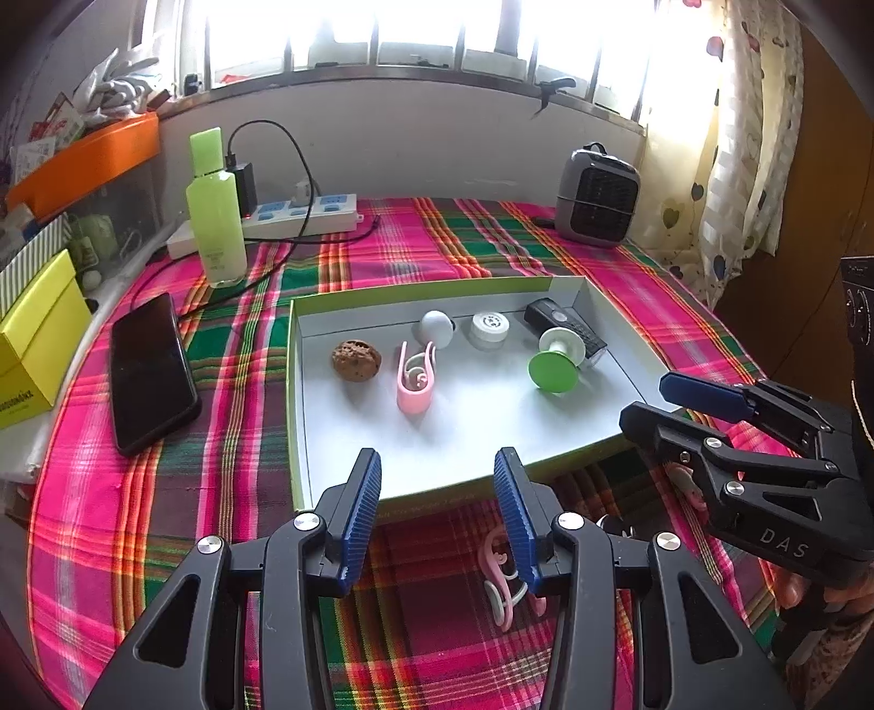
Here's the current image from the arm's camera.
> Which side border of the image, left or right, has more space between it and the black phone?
right
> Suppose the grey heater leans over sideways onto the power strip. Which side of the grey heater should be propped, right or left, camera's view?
left
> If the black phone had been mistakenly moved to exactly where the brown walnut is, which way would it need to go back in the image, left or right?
left
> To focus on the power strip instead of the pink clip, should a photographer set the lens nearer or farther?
farther
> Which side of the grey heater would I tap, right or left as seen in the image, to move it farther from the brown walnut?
left
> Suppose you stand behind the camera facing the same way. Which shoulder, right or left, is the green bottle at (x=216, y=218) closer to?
left
